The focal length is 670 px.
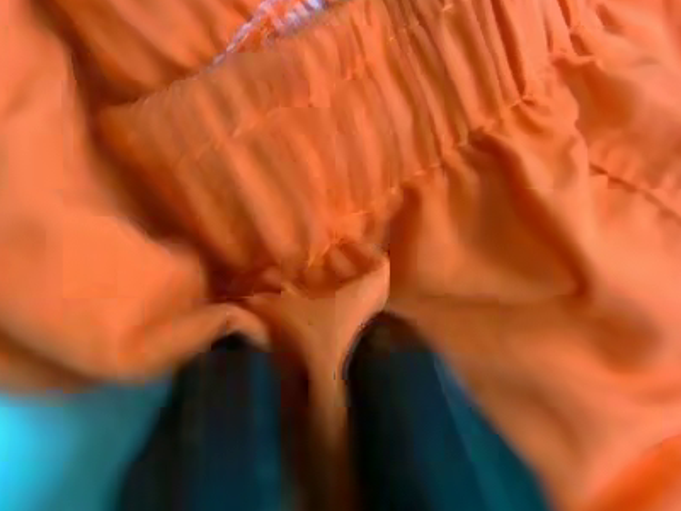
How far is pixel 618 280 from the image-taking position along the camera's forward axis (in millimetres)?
97

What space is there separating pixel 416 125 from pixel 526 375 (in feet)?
0.122

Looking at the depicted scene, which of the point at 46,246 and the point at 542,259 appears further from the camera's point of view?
the point at 542,259

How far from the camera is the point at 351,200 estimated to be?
0.090m

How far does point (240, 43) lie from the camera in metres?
0.084

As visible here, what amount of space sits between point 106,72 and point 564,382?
0.239ft

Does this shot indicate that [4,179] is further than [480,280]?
No

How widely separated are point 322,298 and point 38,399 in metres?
0.036

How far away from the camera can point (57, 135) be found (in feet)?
0.246

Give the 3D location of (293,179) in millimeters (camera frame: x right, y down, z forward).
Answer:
(-6, -10, 85)

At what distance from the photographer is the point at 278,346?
0.257 ft

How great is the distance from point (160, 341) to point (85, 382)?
1.1cm

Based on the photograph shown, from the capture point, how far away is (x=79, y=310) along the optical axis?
71mm

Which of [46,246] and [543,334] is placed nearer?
[46,246]

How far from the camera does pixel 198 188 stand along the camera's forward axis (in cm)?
8.2

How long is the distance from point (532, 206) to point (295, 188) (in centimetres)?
3.4

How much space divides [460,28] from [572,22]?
0.027 m

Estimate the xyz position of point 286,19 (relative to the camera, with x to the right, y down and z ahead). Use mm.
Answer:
(-7, -30, 87)

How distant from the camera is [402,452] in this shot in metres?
0.067

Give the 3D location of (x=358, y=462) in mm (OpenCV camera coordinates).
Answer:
(2, 23, 74)

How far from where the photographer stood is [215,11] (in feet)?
0.273
